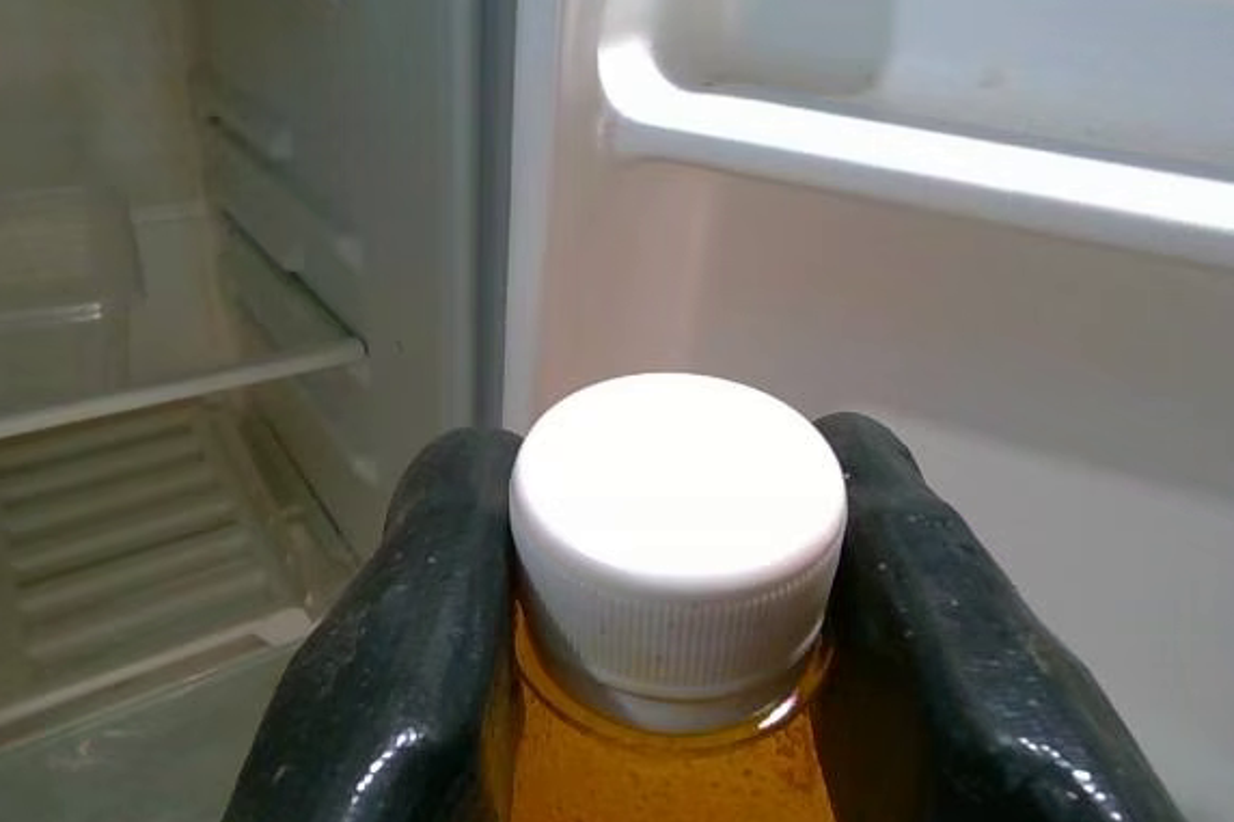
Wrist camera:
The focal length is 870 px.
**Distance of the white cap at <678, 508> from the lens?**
6.9 centimeters

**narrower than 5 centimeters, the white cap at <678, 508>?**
yes

